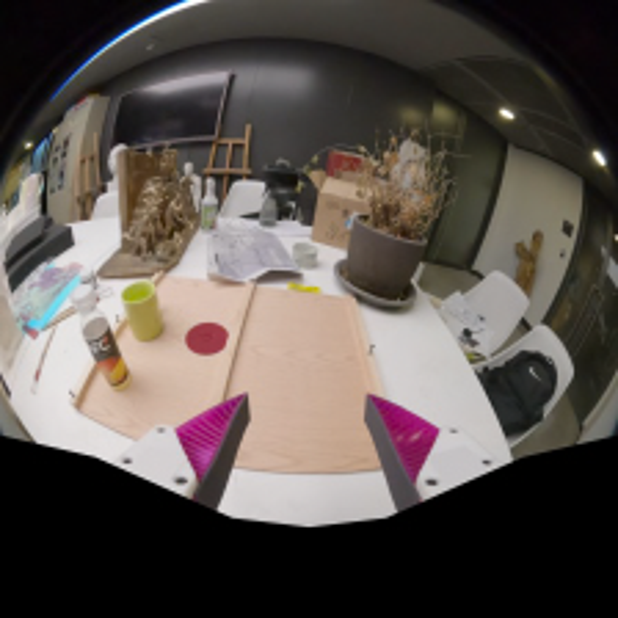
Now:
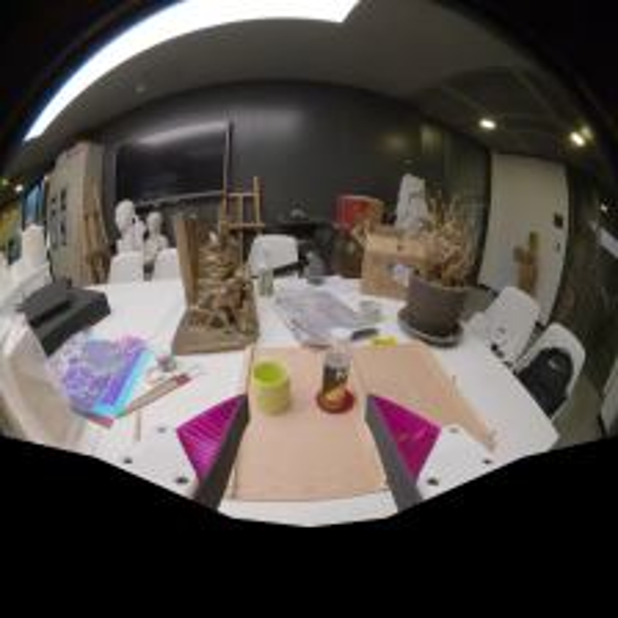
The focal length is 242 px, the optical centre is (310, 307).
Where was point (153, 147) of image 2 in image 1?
[153, 96]
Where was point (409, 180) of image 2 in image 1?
[409, 146]
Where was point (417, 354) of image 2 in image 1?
[342, 310]
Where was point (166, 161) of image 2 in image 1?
[164, 108]
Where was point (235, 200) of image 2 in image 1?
[225, 145]
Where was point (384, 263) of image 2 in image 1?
[340, 209]
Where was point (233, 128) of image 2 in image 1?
[233, 79]
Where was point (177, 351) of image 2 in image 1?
[100, 276]
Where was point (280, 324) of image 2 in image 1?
[203, 257]
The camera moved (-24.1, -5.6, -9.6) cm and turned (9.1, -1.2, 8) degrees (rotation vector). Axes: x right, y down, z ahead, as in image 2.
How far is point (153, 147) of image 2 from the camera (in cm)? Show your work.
In image 1: (153, 96)
Lens distortion: too large to triangulate
Depth by eye ≈ 174.4 cm
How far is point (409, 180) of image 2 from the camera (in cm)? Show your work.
In image 1: (409, 146)
Lens distortion: too large to triangulate
Depth by eye ≈ 208.2 cm
